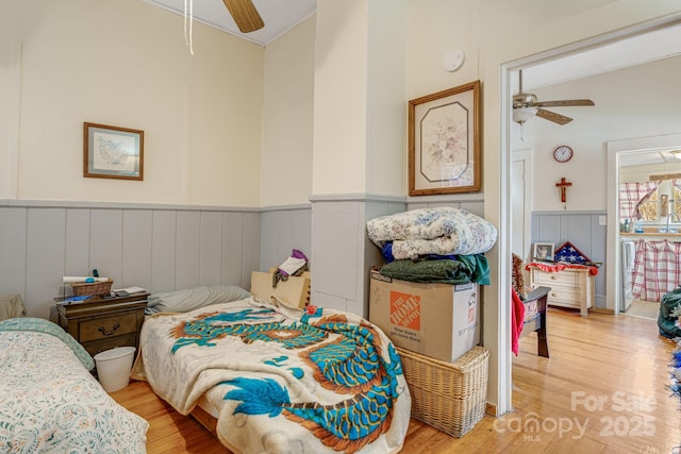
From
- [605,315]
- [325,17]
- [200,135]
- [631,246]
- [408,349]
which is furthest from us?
[631,246]

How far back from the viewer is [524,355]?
9.37ft

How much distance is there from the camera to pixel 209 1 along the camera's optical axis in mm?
2852

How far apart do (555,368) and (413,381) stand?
4.75 feet

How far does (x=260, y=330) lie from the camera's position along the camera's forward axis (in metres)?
2.14

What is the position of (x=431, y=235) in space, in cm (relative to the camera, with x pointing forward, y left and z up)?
(179, -47, -4)

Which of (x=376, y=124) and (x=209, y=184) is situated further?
(x=209, y=184)

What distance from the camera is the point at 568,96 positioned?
15.0 ft

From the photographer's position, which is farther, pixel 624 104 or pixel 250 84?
pixel 624 104

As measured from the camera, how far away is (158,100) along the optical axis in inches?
116

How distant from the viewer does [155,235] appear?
2.94m

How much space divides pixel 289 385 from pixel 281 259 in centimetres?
194

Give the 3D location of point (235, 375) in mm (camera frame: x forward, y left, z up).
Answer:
(1481, 451, -642)

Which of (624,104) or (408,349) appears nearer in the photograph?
(408,349)

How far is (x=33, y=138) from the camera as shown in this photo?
241cm

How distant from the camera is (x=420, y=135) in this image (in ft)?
7.55

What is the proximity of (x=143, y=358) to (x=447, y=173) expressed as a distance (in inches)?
93.0

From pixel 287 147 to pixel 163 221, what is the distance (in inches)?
50.8

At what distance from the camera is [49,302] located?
2479 millimetres

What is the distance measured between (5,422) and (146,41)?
2.86 m

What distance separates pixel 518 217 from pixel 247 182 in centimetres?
387

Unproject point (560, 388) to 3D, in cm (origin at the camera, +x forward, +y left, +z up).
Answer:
(227, -145, -107)

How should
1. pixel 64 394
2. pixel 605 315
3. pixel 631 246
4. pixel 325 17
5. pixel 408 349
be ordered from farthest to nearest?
1. pixel 631 246
2. pixel 605 315
3. pixel 325 17
4. pixel 408 349
5. pixel 64 394
